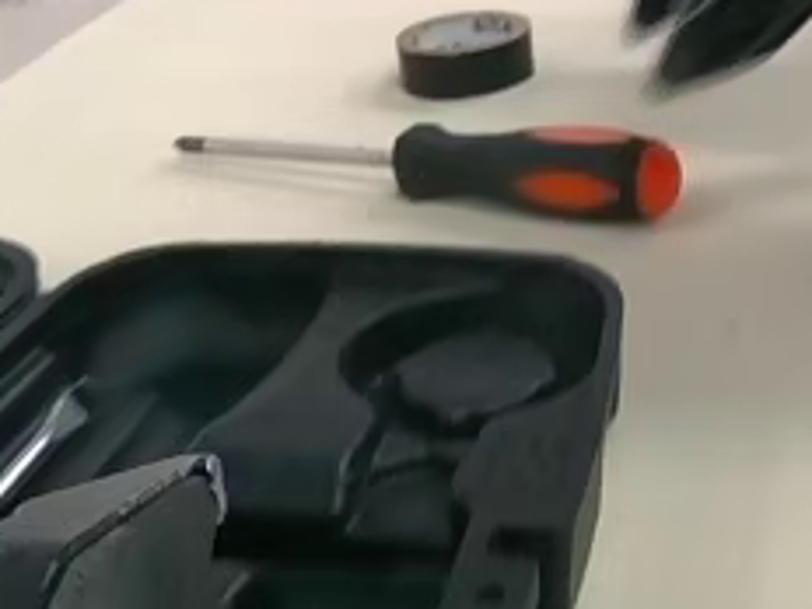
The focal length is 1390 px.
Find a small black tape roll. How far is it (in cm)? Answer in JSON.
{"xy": [467, 54], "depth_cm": 49.0}
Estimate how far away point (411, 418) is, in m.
0.282
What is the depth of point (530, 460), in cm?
25.5
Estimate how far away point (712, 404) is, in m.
0.308
